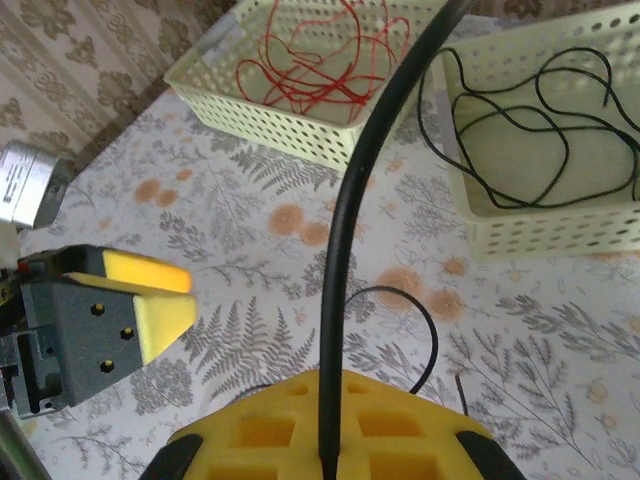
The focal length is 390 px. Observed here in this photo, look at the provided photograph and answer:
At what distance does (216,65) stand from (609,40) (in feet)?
1.488

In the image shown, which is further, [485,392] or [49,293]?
[485,392]

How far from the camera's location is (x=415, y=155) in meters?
0.423

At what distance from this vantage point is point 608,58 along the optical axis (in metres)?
0.376

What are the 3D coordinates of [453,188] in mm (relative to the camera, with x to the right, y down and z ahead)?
(98, -38, 291)

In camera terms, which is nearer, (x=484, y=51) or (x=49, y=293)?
(x=49, y=293)

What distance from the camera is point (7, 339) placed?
6.88 inches

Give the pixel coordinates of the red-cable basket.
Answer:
[270,125]

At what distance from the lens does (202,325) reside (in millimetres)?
385

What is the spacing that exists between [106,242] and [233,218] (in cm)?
17.4

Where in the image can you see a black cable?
[344, 219]

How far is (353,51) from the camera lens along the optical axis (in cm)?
53.3

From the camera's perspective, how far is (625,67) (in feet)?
1.253

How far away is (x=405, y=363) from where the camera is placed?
315 mm

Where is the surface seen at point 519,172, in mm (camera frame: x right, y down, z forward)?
(189, -64, 372)

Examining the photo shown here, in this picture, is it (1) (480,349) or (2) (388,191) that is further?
(2) (388,191)

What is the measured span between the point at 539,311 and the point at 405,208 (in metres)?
0.151

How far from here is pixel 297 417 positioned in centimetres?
6.9

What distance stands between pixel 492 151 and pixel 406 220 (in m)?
0.114
